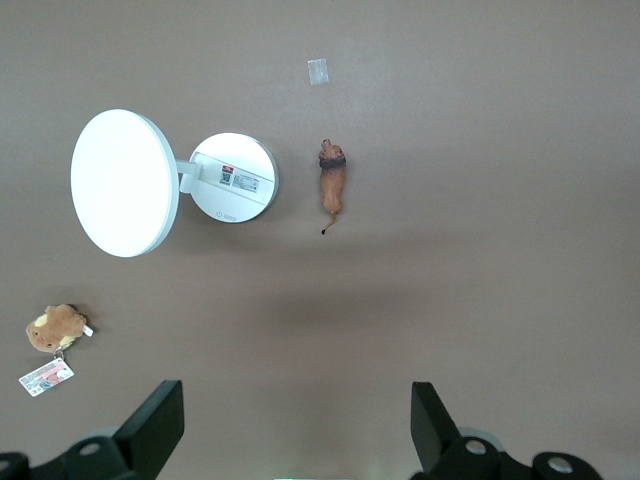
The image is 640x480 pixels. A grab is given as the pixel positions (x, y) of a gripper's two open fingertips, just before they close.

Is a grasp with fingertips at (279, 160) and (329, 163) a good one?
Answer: No

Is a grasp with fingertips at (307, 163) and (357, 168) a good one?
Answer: Yes

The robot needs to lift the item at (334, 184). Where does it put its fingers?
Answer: [[312, 177], [352, 176]]

